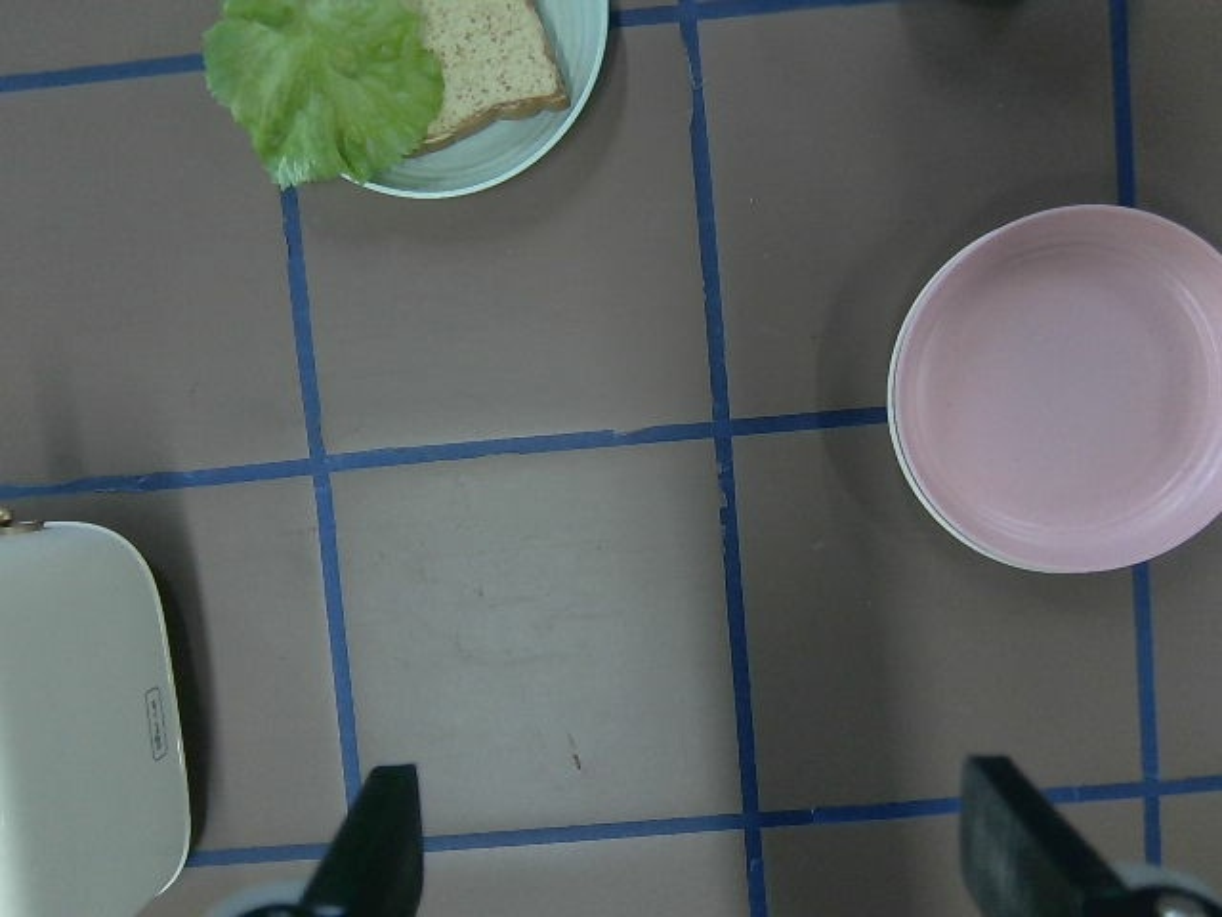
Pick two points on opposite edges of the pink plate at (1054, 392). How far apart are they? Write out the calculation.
Real size ≈ 20.0 cm
Opposite edges: (1054, 211), (1054, 570)
Size in the image = 570 − 211 = 359 px
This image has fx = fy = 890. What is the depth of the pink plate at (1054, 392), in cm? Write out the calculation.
Depth = focal length × real size / size in the image = 890 × 20.0 / 359 = 49.6 cm
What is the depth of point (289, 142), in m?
0.48
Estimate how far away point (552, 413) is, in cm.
52.7
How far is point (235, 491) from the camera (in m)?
0.54
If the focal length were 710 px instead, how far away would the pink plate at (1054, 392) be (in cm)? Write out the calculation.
Depth = focal length × real size / size in the image = 710 × 20.0 / 359 = 39.6 cm
